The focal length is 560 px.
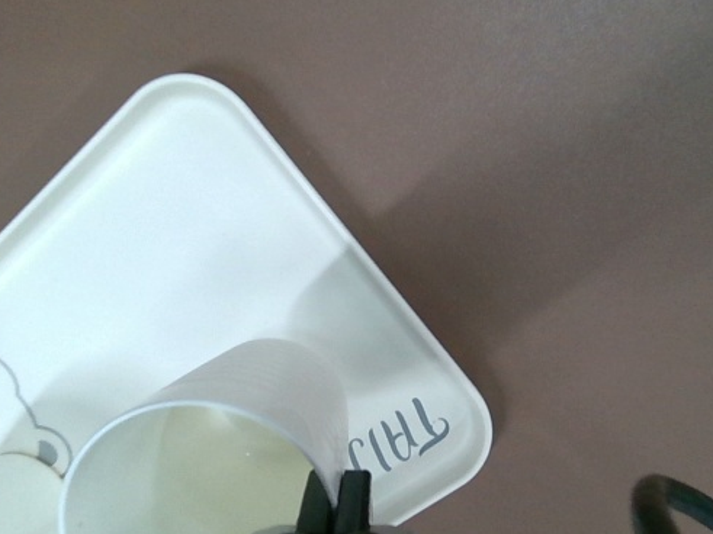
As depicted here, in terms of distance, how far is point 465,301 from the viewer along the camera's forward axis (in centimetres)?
24.5

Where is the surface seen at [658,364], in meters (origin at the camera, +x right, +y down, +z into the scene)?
(0.132, 0.043, 0.237)

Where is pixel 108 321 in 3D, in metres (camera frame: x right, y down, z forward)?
(-0.118, 0.026, 0.270)

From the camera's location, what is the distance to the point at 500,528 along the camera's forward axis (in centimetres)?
26.3

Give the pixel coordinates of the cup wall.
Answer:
[250,396]

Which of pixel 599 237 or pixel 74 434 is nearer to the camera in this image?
pixel 599 237

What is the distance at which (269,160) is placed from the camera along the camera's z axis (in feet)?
0.797

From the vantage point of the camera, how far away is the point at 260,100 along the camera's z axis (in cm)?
24.2

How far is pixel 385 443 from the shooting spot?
260mm

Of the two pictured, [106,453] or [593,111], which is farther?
[593,111]

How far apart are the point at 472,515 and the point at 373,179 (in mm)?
167

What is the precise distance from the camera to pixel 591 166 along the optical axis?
0.743 feet

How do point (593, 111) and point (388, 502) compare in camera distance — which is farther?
point (388, 502)

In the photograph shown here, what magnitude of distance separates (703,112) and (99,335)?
28.1cm

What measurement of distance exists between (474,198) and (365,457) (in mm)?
131

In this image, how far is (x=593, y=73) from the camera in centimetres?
22.0

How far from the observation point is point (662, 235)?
0.745 feet

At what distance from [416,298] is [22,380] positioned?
202 millimetres
